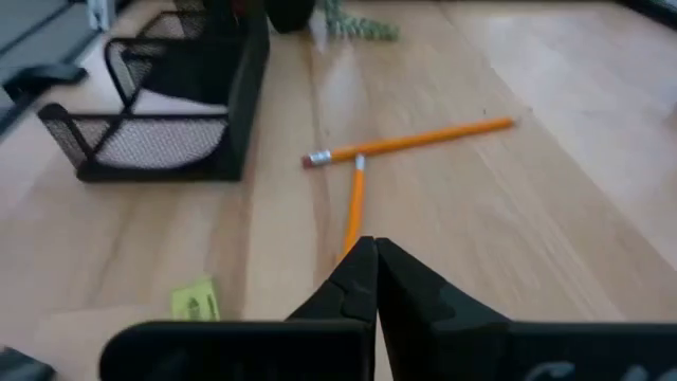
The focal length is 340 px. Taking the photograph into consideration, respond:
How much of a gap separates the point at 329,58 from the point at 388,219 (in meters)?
0.220

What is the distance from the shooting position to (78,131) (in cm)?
19.5

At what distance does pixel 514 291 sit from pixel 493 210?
5.7 cm

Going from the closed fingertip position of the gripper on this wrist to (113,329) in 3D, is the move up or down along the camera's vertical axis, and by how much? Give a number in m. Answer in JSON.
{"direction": "down", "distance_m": 0.045}

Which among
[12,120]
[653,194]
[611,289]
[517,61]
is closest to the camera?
[611,289]

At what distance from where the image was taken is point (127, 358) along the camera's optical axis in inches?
1.37

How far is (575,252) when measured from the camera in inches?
7.77

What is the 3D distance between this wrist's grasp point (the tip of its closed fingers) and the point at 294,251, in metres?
0.090

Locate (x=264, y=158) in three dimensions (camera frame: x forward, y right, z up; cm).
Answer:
(24.5, -5.4, 2.4)

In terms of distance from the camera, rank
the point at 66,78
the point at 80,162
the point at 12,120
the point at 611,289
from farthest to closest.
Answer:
1. the point at 66,78
2. the point at 12,120
3. the point at 80,162
4. the point at 611,289

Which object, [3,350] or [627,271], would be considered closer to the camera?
[3,350]

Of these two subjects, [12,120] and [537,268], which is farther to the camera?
[12,120]

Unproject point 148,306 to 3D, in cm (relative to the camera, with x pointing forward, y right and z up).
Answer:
(16.5, -9.4, -5.6)

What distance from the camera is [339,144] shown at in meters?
0.259

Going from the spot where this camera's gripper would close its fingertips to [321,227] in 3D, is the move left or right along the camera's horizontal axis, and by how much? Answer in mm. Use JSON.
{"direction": "left", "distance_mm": 22}

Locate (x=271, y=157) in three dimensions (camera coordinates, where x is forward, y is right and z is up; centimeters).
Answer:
(24.5, -4.9, 2.5)

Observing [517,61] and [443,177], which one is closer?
[443,177]

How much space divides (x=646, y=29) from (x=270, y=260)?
1.906 ft

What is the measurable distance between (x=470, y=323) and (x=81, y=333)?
177 millimetres

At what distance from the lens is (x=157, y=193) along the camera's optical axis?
0.217 metres

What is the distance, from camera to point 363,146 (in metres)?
0.250

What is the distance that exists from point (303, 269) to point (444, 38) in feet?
1.148

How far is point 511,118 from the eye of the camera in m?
0.293

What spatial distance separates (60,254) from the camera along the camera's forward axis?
0.183 meters

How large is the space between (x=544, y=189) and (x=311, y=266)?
168mm

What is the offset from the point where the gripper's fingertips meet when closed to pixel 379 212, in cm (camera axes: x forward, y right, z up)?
(10.4, 1.4, 0.6)

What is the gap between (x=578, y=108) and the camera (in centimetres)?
30.8
